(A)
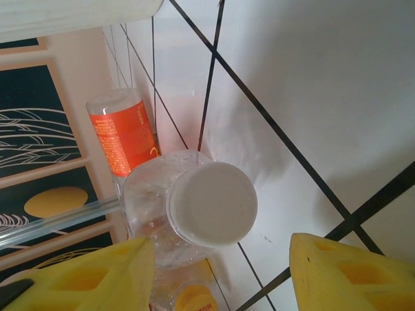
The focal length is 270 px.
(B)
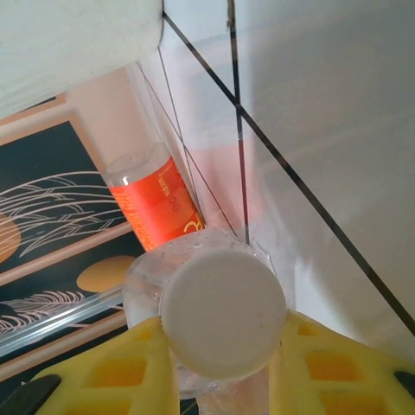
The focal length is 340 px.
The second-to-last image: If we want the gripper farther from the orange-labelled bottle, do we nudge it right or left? right
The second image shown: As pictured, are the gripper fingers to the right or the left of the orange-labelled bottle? right
